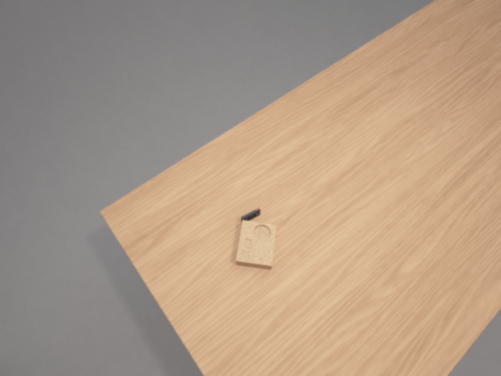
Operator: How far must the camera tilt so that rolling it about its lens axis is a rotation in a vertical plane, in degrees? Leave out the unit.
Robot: 63
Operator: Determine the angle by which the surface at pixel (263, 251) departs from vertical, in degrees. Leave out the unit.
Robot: 90
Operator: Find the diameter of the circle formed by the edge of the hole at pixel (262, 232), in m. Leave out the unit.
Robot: 0.043
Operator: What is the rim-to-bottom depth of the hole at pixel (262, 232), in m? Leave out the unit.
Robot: 0.009
